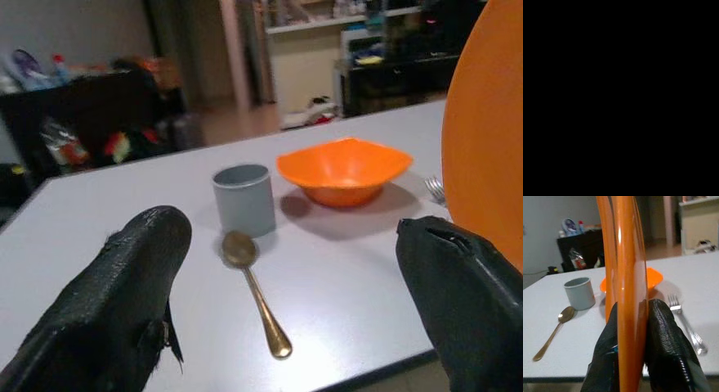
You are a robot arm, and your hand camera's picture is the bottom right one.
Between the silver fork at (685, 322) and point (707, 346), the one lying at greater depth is the silver fork at (685, 322).
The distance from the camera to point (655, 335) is 0.065 m.
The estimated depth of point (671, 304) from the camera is 0.410 m.
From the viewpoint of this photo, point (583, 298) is 0.472 m away.
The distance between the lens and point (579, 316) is 0.460 m.
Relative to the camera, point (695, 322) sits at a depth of 0.335 m.
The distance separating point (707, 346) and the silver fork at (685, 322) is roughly 0.072 m.
